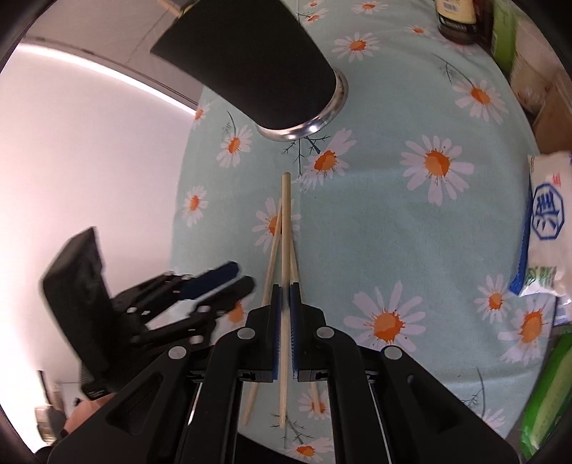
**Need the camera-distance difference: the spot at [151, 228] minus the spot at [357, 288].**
1102 mm

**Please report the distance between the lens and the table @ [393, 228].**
152 mm

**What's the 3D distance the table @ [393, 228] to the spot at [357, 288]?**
54 mm

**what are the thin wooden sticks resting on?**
The thin wooden sticks are on the blue-green floral table covering.

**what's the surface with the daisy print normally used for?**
holding things up, as a tabletop

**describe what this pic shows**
A black gripper is over a blue-green daisy-print surface with thin wooden sticks on it, a black object with a silvery rim at the top, and some packages and containers along the right side.

